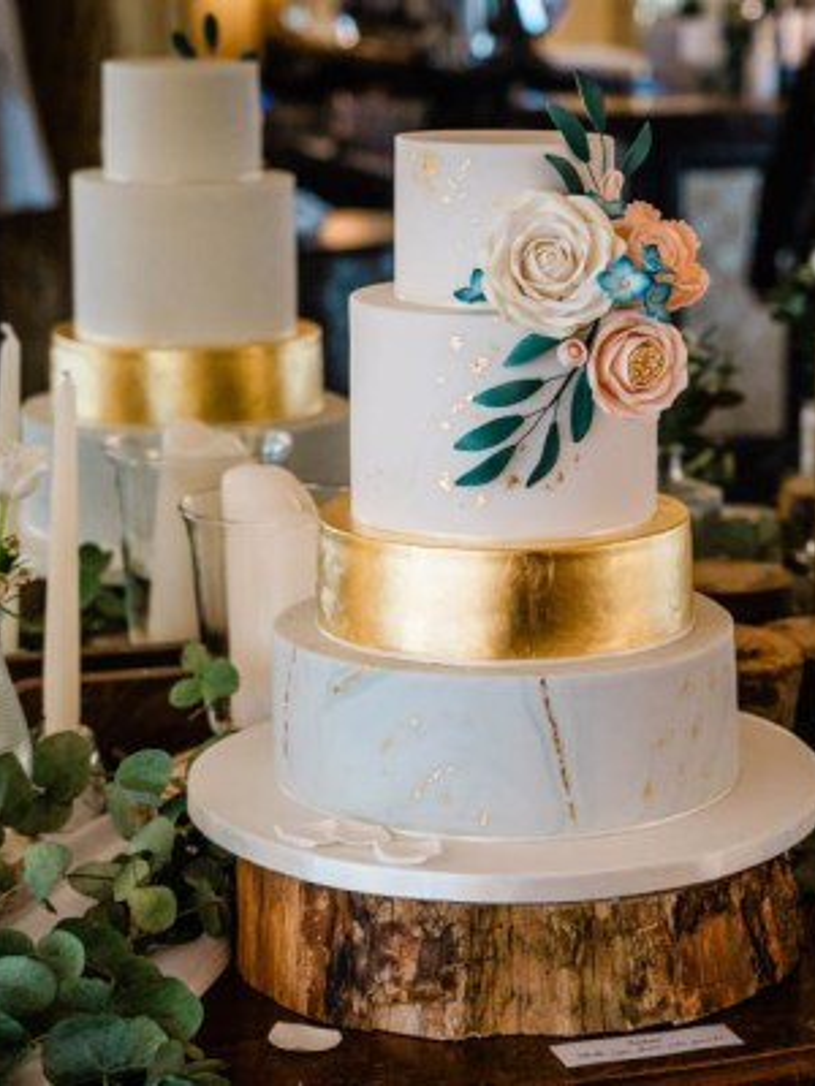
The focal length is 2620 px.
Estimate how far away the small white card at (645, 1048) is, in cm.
177.0
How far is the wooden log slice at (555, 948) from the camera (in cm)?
177.7
